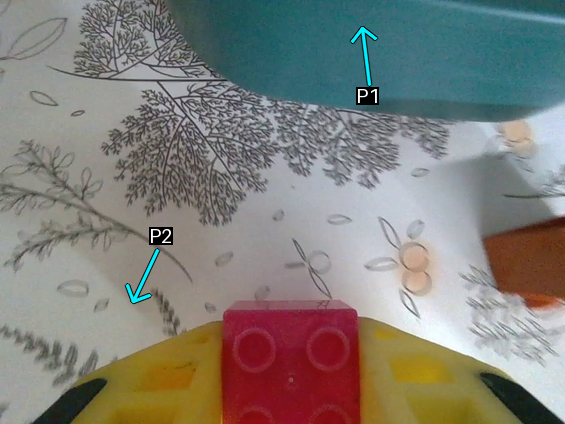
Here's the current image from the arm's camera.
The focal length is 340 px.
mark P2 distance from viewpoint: 10.1 centimetres
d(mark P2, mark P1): 9.2 centimetres
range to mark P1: 6.3 centimetres
